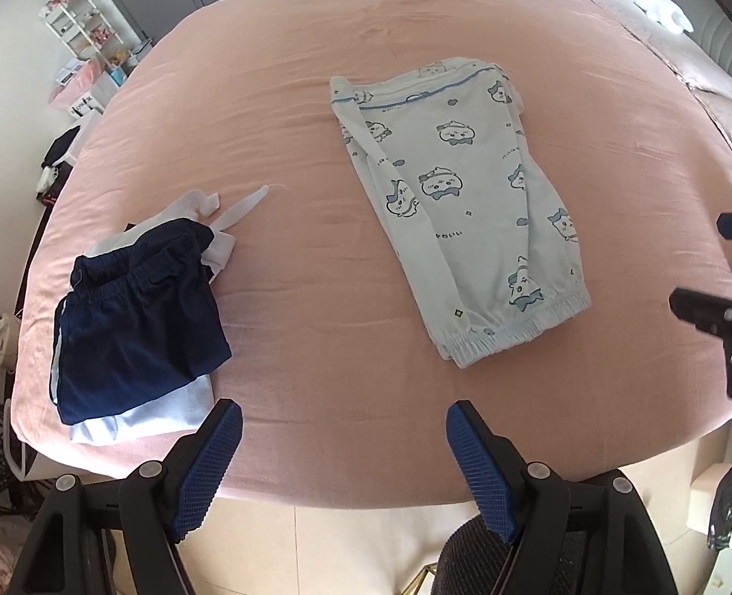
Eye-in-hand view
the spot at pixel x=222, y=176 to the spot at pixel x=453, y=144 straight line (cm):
26
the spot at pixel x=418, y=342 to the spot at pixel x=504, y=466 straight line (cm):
18
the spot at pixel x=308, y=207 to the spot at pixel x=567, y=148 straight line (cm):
30
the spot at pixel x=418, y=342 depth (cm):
25
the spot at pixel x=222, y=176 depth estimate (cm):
34
